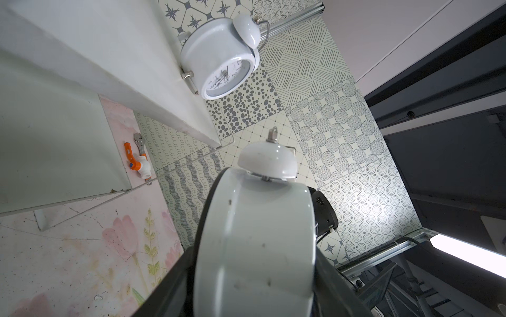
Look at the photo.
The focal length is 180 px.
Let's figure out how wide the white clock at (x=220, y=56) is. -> approximately 94mm
